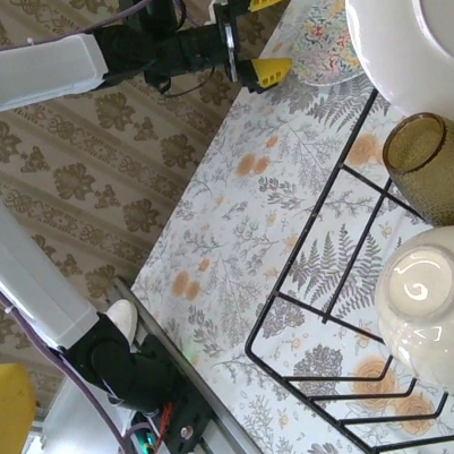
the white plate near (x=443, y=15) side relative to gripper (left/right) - Right
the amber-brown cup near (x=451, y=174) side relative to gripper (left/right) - Right
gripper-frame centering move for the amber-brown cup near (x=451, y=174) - Right: 13.6 cm, then down: 2.9 cm
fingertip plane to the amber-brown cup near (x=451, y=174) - 20.6 cm
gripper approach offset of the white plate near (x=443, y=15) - 27.9 cm
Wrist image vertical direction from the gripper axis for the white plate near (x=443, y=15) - Up
